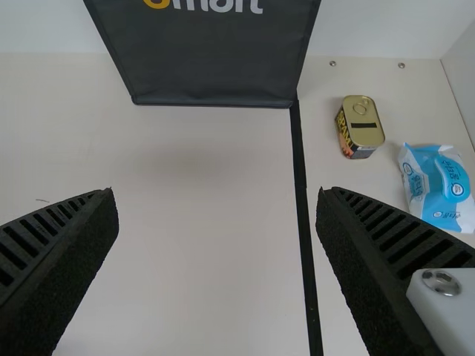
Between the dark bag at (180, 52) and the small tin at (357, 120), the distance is 299 millimetres.
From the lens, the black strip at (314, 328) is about 388 millimetres away.
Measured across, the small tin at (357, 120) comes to 67 millimetres.
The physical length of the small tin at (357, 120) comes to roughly 109 millimetres.
